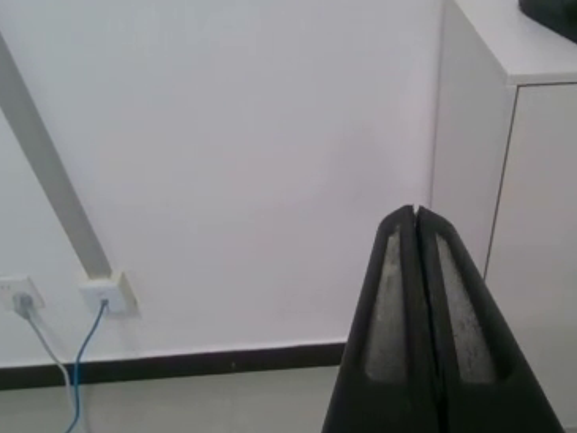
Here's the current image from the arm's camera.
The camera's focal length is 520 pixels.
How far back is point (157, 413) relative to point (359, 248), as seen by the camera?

approx. 15.5 cm

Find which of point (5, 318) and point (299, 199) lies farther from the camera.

point (5, 318)

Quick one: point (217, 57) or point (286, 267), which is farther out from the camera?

point (286, 267)

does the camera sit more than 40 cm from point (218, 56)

yes

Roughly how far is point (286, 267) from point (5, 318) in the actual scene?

approx. 48.8 cm

